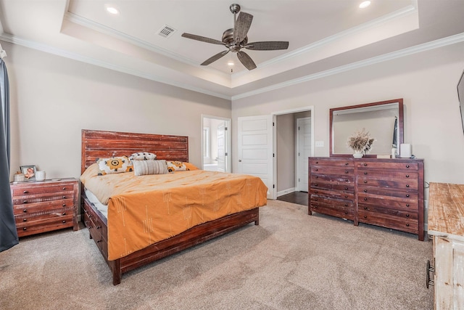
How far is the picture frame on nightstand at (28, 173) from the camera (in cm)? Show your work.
Opposite edges: (20, 169), (36, 169)
Physical size ~ 24.1 cm
Apparent size = 36 - 20 = 16 px
Focal length ~ 200 px
Distance from the camera = focal length * physical size / apparent size = 200 * 24.1 / 16 = 301.2 cm
